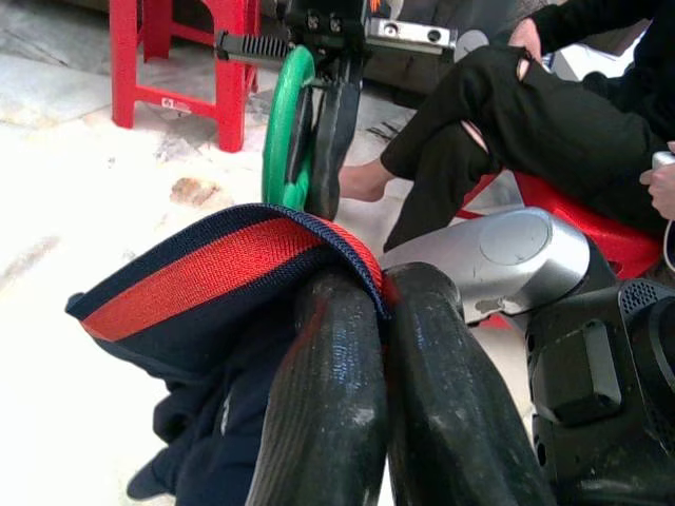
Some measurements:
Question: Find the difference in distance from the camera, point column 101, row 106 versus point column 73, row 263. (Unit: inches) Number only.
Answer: 8.9

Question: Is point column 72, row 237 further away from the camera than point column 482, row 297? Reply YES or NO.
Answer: YES.

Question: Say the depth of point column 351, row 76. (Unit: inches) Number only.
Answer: 8.5

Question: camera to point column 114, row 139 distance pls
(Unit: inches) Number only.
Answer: 43.0

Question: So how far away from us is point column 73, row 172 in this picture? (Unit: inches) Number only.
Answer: 39.7

